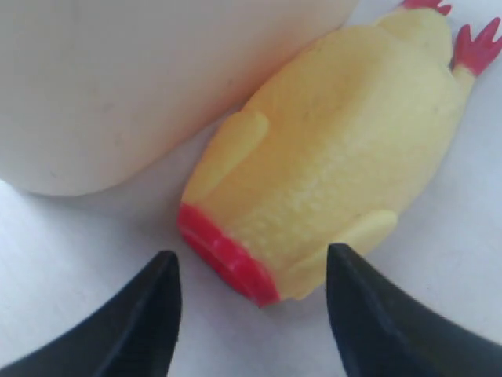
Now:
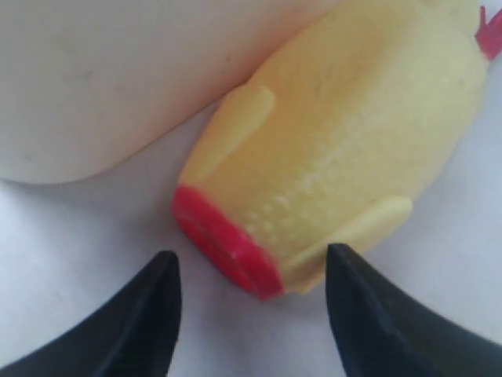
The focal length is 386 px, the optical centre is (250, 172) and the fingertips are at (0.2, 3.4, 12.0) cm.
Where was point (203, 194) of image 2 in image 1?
[203, 212]
